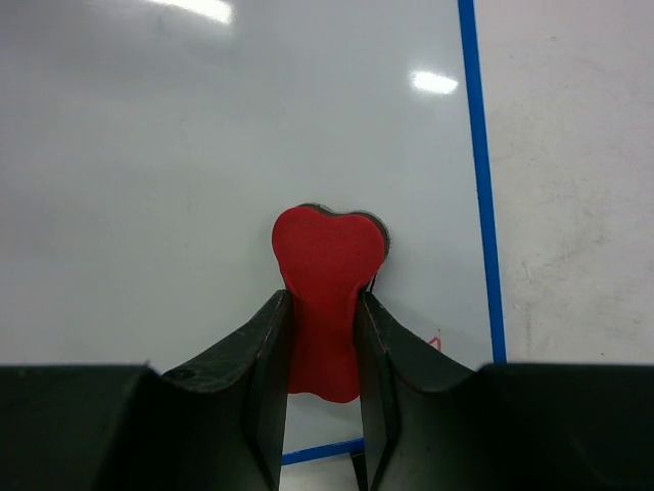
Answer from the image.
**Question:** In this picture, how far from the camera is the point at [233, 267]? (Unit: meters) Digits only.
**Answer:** 0.158

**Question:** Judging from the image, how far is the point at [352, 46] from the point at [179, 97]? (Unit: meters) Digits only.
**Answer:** 0.066

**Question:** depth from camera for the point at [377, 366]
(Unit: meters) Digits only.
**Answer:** 0.079

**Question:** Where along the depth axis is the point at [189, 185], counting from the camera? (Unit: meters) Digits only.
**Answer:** 0.152

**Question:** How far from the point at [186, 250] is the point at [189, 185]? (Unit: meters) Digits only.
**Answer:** 0.025

